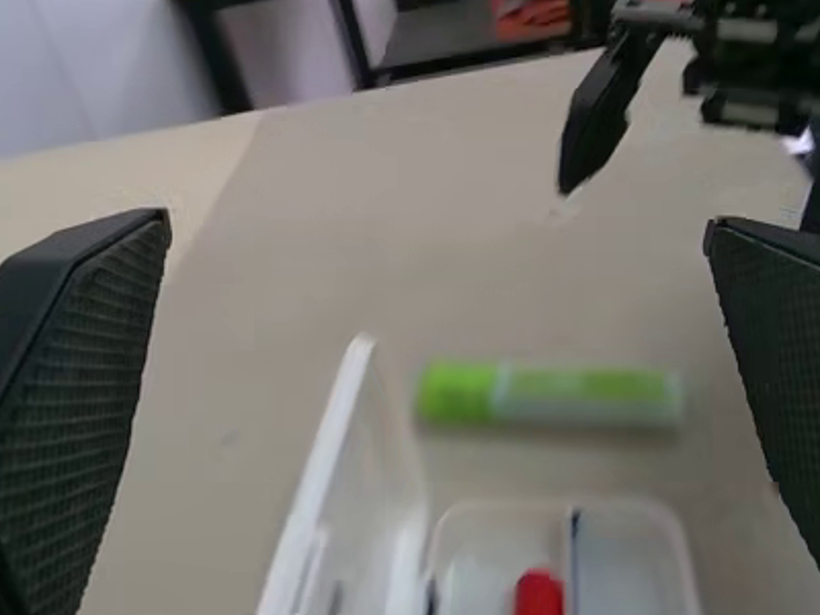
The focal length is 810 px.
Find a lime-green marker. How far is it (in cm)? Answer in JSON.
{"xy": [456, 392], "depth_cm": 36.7}
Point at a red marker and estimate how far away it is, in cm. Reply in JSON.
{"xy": [538, 591], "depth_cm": 26.2}
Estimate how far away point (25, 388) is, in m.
0.064
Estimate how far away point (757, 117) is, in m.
0.298
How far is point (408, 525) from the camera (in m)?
0.308
